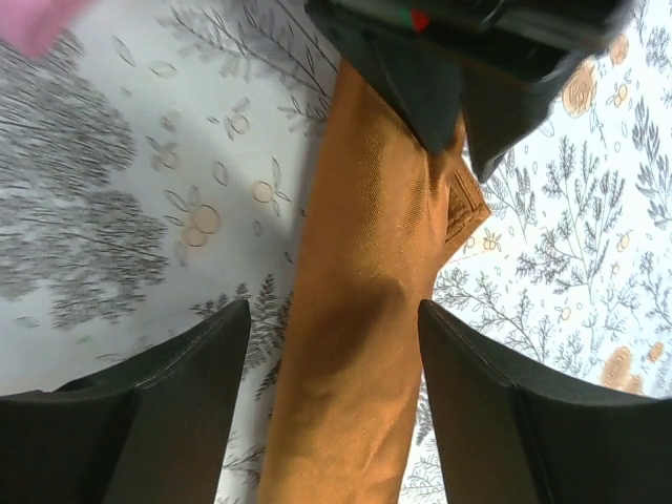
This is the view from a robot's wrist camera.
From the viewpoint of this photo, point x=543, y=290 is 25.5 cm away.
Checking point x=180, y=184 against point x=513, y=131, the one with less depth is point x=513, y=131.
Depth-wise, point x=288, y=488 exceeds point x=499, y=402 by 8.3 cm.
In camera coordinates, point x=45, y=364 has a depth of 14.1 cm.
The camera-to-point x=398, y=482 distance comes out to 17.7 cm.
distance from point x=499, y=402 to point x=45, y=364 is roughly 14.7 cm
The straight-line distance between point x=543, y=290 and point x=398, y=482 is 15.0 cm.
